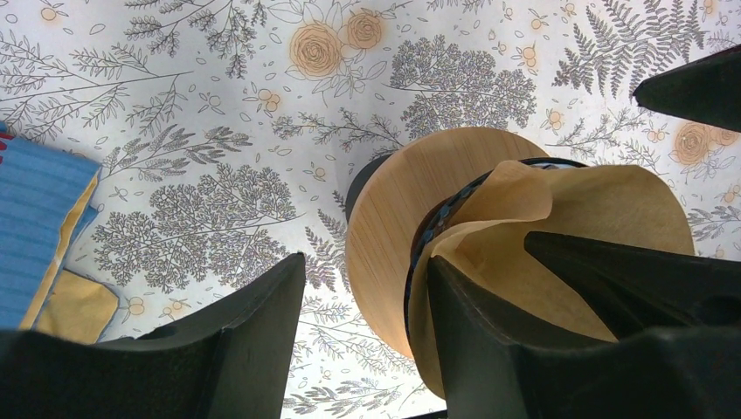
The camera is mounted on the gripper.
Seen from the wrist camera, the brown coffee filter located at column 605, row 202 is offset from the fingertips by eight centimetres right.
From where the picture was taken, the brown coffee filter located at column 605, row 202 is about twelve centimetres away.
